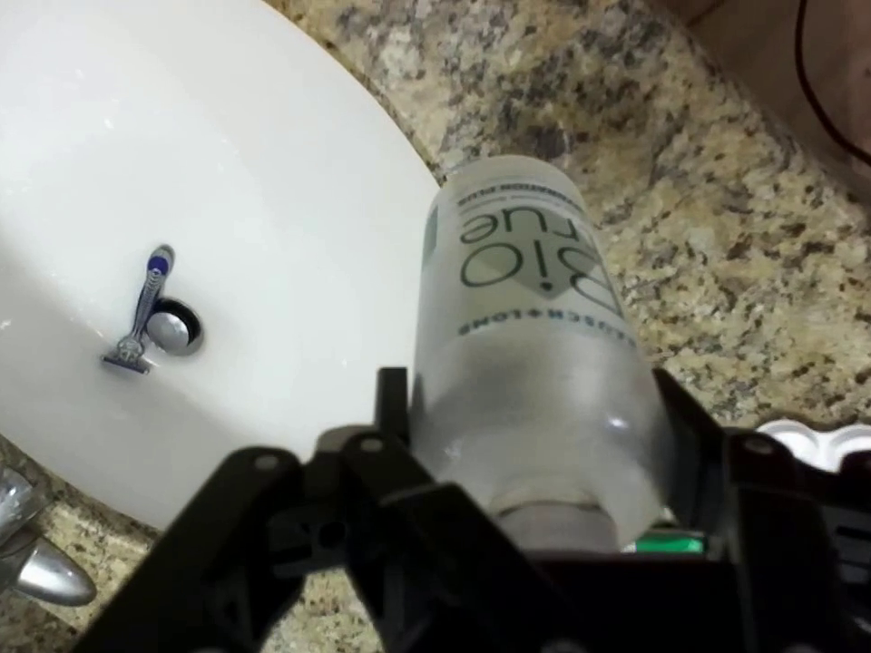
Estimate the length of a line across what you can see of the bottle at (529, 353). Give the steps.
True size ≈ 5.2 cm
Endpoints: (416, 350), (642, 356)
Size in the image = √((642 - 416)² + (356 - 350)²) = 226 px
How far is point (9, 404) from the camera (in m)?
0.479
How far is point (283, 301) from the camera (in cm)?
50.2
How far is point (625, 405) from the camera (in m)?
0.135
